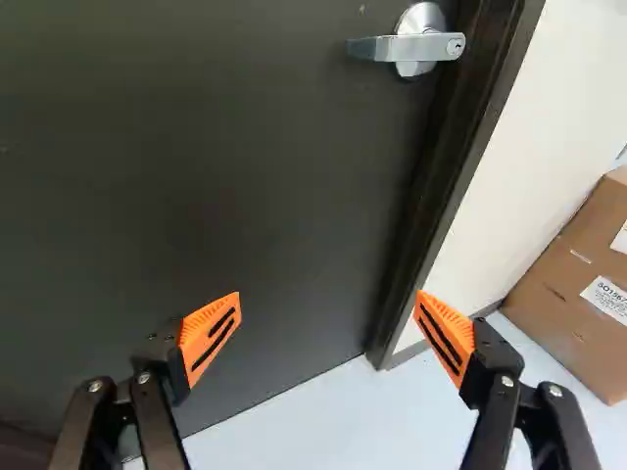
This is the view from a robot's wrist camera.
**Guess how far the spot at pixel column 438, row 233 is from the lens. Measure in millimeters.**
Around 481 millimeters.

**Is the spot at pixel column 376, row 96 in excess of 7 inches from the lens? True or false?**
True

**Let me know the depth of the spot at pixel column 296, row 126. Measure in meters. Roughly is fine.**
I'd estimate 0.32 meters.

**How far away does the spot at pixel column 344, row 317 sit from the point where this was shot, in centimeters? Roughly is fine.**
About 72 centimeters from the camera.

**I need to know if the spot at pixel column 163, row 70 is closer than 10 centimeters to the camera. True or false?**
False

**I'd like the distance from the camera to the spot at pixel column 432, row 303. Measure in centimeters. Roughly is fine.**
Close to 16 centimeters.

